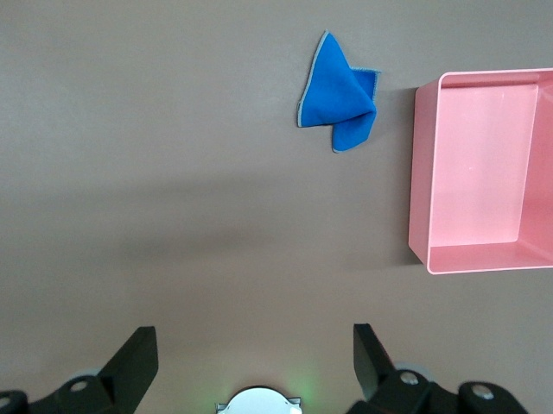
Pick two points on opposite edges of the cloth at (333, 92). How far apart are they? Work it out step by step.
Real size ~ 12.3 cm
Edge pixels: (306, 83), (375, 106)
Size in the image = sqrt((375 - 306)**2 + (106 - 83)**2) = 73 px
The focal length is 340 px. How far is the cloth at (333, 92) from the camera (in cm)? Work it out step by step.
Depth = focal length * real size / size in the image = 340 * 12.3 / 73 = 57.3 cm
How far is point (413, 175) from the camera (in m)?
0.613
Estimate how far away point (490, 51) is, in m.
0.573
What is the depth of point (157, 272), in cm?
65.3
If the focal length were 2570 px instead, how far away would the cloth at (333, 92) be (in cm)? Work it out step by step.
Depth = focal length * real size / size in the image = 2570 * 12.3 / 73 = 433.0 cm
